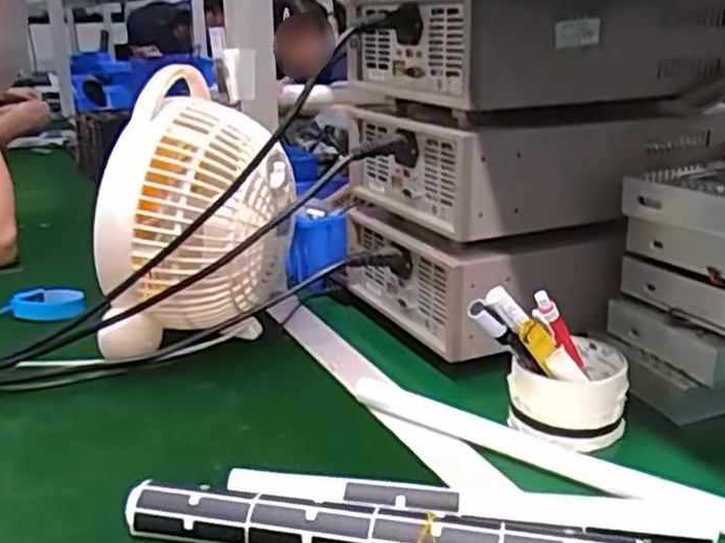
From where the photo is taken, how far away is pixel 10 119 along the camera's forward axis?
6.491 ft

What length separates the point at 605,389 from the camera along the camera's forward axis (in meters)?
0.569

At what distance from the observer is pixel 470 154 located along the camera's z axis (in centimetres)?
62.6

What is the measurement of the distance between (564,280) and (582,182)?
89mm

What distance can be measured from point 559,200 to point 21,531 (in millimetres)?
480

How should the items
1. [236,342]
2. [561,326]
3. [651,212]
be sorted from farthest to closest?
[236,342], [651,212], [561,326]

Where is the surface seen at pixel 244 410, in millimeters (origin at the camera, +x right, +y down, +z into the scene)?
(-96, 113, 641)

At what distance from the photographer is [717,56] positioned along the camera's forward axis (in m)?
0.707

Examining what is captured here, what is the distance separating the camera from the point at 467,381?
0.714 m

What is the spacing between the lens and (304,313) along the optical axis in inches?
33.06

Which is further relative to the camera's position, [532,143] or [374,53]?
[374,53]

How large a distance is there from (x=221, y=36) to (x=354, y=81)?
0.193 meters

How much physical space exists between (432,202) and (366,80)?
0.156 m

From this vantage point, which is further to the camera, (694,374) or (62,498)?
(694,374)

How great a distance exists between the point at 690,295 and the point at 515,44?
0.806 feet

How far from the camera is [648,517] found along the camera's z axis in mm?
472

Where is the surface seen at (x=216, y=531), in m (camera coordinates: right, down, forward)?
(-0.087, 0.154, 0.469)

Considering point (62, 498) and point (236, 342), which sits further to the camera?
point (236, 342)

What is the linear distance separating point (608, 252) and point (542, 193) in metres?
0.092

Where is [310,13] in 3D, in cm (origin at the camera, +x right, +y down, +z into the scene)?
(-17.2, -85.9, 259.9)

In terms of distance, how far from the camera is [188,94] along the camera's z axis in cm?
76.2

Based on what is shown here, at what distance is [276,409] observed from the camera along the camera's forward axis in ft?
2.125

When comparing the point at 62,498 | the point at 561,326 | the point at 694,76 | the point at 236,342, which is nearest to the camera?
the point at 62,498
